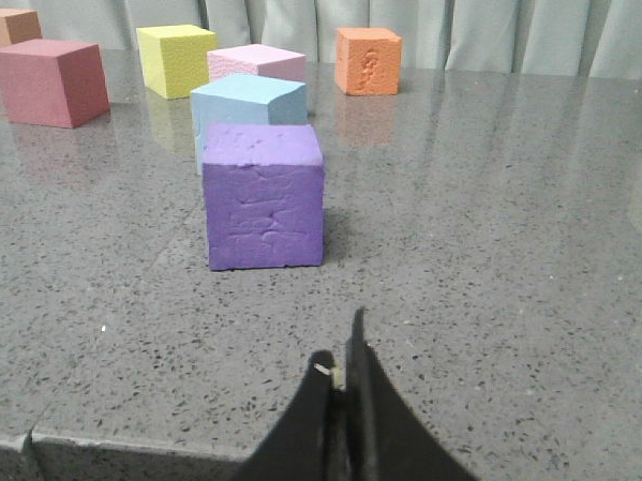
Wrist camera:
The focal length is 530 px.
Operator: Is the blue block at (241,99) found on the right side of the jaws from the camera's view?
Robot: No.
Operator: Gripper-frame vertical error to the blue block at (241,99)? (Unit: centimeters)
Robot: Up: 3.9 centimeters.
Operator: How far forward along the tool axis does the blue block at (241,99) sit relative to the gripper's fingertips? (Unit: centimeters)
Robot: 25.0 centimeters.
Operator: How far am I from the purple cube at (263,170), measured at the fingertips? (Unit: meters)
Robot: 0.153 meters.
